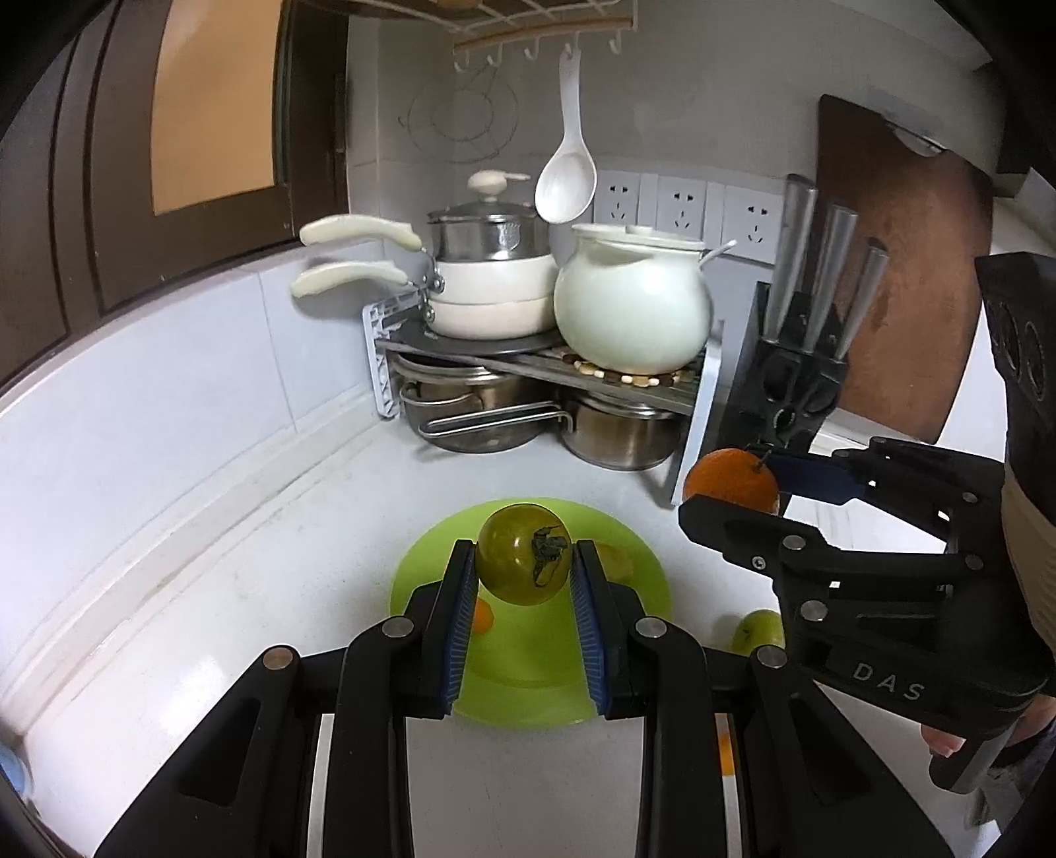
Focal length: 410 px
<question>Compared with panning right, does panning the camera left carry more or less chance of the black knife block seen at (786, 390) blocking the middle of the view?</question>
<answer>less</answer>
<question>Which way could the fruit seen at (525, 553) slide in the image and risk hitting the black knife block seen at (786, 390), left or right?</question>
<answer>right</answer>
